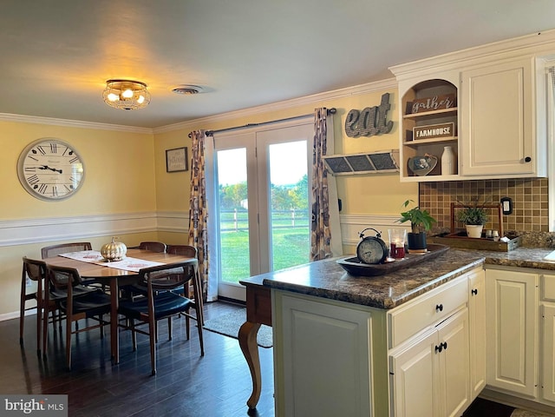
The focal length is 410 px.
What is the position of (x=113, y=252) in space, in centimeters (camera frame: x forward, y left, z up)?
(372, 149, -40)

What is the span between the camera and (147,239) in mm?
5812

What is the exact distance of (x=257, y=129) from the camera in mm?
4582

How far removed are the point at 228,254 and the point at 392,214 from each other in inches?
88.4

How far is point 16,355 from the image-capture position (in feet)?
11.4

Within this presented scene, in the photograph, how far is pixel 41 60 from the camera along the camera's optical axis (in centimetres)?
274

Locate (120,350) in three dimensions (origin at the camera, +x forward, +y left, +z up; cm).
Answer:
(354, 136, -123)

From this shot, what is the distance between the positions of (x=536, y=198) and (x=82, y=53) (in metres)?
3.18

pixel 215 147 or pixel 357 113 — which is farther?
pixel 215 147

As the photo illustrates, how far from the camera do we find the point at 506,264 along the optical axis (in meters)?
2.42

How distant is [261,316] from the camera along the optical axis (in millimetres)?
2328

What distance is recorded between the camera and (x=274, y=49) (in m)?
2.66

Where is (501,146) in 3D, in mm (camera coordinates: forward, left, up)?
(2701, -1478, 409)

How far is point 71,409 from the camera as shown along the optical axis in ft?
8.49

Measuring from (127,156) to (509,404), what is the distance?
4997mm

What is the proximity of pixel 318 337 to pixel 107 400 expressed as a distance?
1.68 metres

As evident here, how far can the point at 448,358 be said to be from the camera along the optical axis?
210cm

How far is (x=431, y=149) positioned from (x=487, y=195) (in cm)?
55

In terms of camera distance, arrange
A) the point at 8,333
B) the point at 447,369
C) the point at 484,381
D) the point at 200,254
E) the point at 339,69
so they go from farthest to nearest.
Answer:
the point at 200,254
the point at 8,333
the point at 339,69
the point at 484,381
the point at 447,369

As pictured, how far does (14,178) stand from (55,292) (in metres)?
1.73

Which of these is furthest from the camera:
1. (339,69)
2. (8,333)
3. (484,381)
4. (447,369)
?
(8,333)

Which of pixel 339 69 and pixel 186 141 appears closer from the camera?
pixel 339 69

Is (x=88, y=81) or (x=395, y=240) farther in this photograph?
(x=88, y=81)
